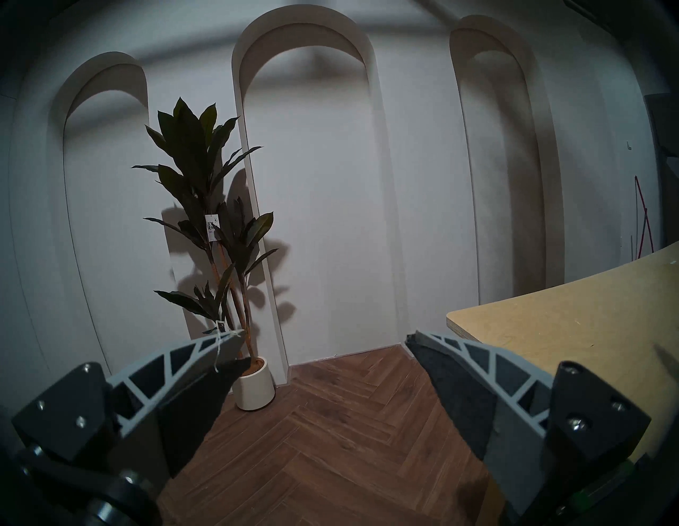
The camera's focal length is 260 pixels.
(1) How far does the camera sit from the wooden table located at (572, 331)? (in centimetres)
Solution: 29.9 cm.
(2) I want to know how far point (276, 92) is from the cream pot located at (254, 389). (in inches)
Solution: 66.8 in.
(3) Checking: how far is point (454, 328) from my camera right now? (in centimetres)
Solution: 40.1 cm.
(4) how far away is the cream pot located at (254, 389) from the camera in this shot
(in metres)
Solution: 1.282 m.
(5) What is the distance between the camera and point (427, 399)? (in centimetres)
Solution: 120.4 cm.
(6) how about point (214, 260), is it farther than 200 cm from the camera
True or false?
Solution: False.
